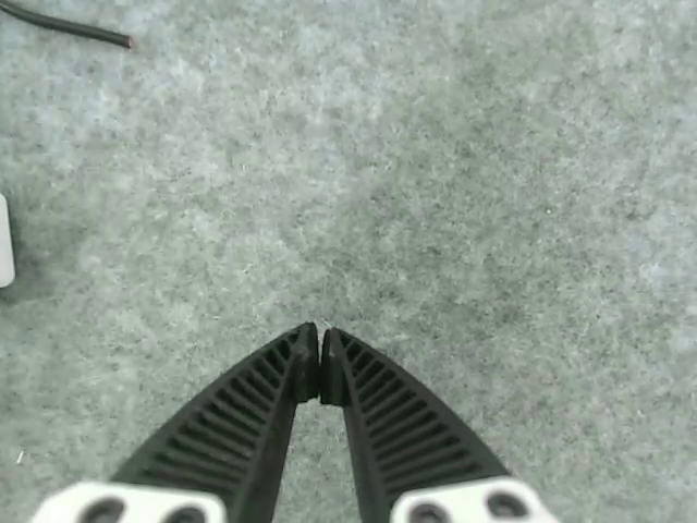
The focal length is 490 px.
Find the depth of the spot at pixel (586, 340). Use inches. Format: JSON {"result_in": 6.4}
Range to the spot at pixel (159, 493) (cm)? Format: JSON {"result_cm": 7.4}
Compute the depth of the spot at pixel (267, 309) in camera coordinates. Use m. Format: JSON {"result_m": 0.156}
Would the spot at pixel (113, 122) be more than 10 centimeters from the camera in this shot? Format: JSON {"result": true}
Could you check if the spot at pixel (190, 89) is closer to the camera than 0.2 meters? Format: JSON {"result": true}
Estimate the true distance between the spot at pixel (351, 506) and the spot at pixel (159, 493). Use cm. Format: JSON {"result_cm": 9.5}
